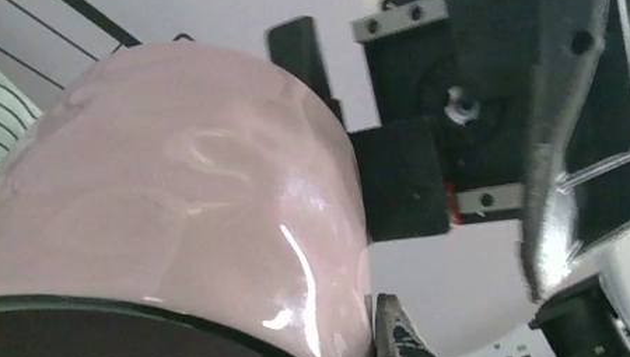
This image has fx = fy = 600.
What's the 3D distance point (417, 79) to point (184, 165) (inches)?
6.6

Which one is more distant from the lens: point (165, 35) or point (573, 296)?
point (165, 35)

From this vantage point, how far off is point (184, 165) (inches)?
4.1

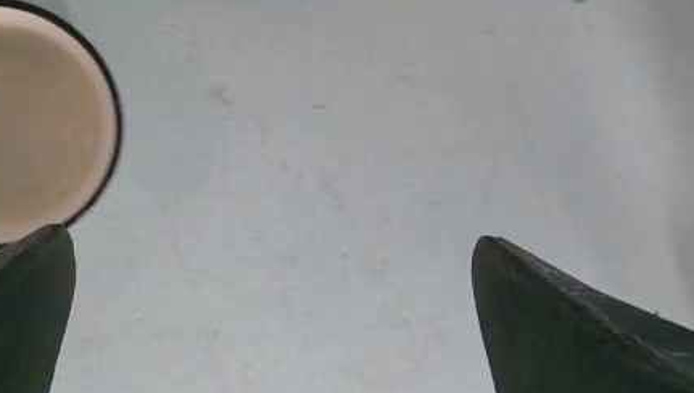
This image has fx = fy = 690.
What's the 3D distance point (583, 226) to point (184, 132) (inches)?
10.3

Which one is more distant from the lens: point (166, 340) or point (525, 332)?
point (166, 340)

From this vantage point, how far off is point (594, 84) (inches)?
17.7

